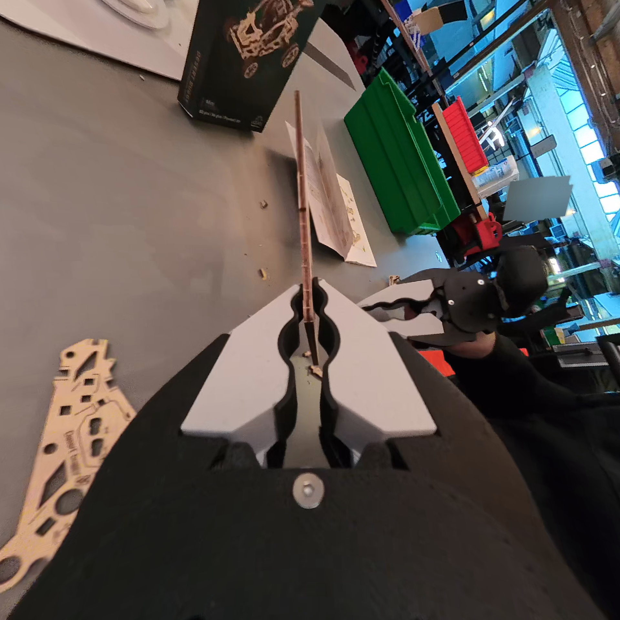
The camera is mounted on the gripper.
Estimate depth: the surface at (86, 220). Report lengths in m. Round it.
0.15 meters.

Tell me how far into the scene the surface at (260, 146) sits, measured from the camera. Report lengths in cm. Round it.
30 centimeters.

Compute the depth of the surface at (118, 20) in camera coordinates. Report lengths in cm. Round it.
21 centimeters.

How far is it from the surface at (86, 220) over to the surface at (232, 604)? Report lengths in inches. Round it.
8 inches.

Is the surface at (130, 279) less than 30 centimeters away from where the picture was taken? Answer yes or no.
Yes.

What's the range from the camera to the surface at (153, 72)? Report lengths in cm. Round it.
22 centimeters.

